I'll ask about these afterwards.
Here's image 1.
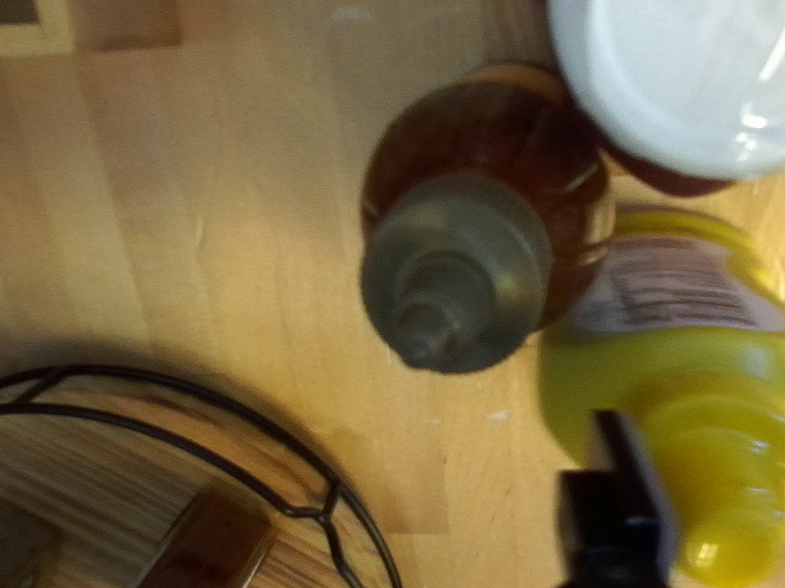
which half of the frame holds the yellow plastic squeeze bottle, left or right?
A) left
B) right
B

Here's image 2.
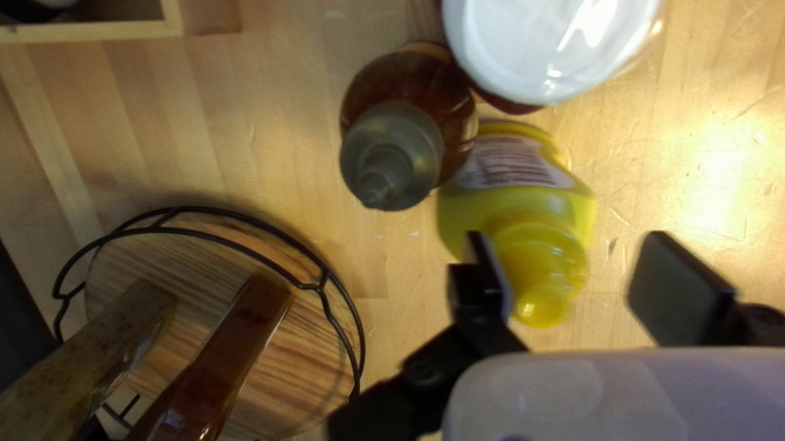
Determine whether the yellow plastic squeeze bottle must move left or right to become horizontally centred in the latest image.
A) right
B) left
B

